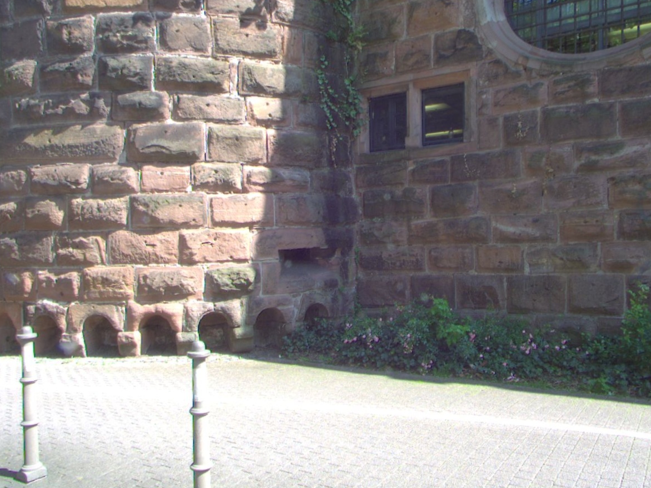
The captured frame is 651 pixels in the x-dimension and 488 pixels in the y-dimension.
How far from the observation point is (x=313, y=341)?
7432mm

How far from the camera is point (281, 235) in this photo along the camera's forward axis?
7329 mm

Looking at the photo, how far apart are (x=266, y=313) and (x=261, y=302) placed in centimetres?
50

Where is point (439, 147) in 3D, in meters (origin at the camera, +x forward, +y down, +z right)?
(7.63, -1.29, 1.60)

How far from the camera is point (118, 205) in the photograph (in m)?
6.80

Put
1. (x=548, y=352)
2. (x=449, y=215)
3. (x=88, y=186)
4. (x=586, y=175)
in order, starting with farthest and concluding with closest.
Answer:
(x=449, y=215) → (x=88, y=186) → (x=586, y=175) → (x=548, y=352)

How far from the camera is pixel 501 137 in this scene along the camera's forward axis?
274 inches

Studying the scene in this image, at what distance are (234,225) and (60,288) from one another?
2291mm

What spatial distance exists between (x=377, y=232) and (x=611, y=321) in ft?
10.6

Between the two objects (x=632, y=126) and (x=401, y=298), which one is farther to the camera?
(x=401, y=298)

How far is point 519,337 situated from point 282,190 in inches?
138

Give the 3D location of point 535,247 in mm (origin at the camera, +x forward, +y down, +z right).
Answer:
(6773, 50, 2642)

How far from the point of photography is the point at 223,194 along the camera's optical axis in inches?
279

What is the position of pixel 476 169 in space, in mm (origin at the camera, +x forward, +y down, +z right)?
(7128, -934, 1983)

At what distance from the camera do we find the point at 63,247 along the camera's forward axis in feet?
22.7

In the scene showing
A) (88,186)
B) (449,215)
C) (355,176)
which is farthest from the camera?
(355,176)

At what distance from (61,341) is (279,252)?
317 centimetres

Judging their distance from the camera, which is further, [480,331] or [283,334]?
[283,334]

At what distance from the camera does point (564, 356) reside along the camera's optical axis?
19.5 ft

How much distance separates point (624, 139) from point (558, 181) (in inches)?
32.6

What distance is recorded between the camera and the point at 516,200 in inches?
269

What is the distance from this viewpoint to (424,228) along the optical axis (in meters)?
7.51

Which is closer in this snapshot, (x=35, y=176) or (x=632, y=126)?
(x=632, y=126)
